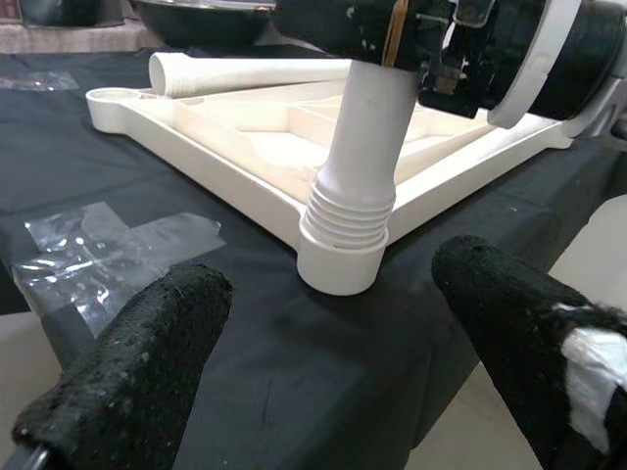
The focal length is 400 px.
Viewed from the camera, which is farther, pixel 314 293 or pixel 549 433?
pixel 314 293

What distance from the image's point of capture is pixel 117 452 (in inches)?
2.21

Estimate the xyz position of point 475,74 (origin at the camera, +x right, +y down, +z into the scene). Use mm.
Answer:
(59, -59, 149)

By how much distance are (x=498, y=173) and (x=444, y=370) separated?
23.6 centimetres

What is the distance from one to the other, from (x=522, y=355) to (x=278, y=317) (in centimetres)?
15.7

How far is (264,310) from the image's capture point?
216mm

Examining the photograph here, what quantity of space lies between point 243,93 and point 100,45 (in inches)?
30.00

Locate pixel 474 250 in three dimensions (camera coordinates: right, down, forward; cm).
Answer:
(3.5, 0.4, 9.1)

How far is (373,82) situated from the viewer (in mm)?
169

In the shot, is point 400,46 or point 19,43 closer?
point 400,46

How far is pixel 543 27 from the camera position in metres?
0.13

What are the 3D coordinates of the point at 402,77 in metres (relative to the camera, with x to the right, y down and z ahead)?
(0.035, -0.065, 0.167)

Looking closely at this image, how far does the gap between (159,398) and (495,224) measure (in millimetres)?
302

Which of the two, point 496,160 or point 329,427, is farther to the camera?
point 496,160

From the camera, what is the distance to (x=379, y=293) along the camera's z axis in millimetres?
235

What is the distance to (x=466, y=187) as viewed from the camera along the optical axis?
340 mm

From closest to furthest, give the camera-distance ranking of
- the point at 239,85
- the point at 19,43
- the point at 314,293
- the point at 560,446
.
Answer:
the point at 560,446 < the point at 314,293 < the point at 239,85 < the point at 19,43

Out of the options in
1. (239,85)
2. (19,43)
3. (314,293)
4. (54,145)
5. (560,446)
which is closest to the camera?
(560,446)

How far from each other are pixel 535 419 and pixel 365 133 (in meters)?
0.14

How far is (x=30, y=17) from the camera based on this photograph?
871 mm

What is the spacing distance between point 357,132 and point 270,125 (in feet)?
0.91

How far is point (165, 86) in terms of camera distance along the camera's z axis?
1.348ft

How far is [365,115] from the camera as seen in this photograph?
179 mm
